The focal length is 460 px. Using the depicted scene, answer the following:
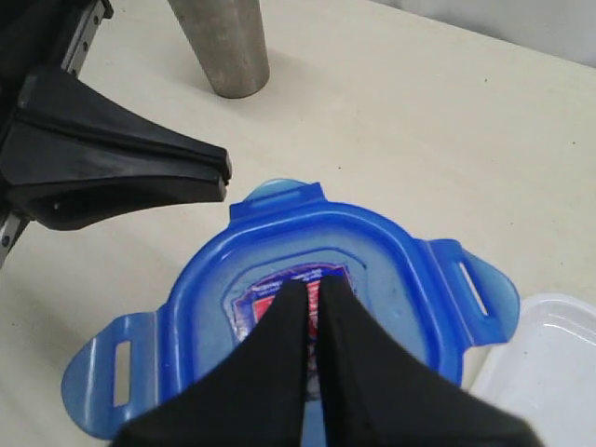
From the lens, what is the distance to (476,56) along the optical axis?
0.452 metres

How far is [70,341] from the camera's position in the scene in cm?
33.2

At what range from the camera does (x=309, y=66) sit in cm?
48.0

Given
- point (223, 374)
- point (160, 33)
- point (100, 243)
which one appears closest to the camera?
point (223, 374)

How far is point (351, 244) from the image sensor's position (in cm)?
15.3

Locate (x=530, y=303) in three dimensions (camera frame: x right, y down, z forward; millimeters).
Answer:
(150, 62, 298)

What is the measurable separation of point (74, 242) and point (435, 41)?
39.3cm

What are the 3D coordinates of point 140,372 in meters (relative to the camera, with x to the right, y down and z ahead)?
(-0.048, 0.051, 0.142)

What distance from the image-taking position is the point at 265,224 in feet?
0.528

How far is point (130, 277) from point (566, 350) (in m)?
0.304

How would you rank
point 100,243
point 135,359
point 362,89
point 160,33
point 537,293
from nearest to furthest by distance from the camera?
point 135,359 → point 537,293 → point 100,243 → point 362,89 → point 160,33

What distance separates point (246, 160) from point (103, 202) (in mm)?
247

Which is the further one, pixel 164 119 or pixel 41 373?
pixel 164 119

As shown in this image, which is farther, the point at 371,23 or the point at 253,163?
the point at 371,23

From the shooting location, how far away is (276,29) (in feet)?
1.734

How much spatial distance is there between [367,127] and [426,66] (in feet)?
0.320

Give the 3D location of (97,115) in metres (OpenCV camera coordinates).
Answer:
(-0.066, -0.030, 0.153)

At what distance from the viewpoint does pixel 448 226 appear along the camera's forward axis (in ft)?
1.131

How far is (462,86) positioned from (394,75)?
64mm

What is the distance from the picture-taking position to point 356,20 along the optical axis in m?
0.515

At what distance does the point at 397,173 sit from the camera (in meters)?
0.381

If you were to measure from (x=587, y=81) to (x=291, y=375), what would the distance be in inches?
17.72

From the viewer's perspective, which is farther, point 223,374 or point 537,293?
point 537,293
